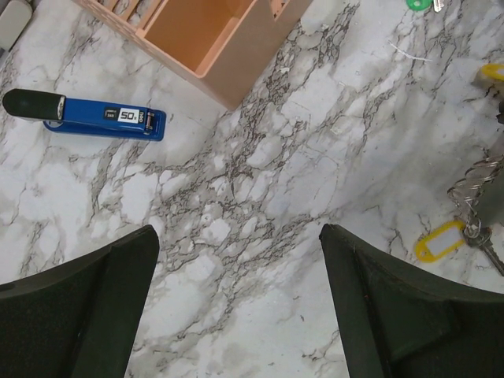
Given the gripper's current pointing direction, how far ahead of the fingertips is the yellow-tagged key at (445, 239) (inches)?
~2.3 inches
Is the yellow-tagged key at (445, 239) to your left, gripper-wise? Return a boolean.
False
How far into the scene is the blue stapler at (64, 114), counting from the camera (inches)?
~11.7 inches
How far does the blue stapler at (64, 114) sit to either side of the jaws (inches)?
7.0 inches to the left
